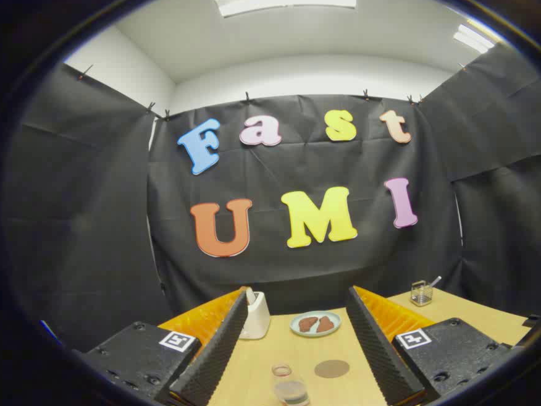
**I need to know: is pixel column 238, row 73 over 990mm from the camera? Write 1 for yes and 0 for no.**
1

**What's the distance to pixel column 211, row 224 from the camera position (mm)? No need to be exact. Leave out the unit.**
987

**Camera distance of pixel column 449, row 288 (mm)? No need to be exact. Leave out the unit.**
772

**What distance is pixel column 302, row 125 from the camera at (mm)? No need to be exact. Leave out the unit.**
1122

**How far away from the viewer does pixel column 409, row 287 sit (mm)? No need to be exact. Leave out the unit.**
818

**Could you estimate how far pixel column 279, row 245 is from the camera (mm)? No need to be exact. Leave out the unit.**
933

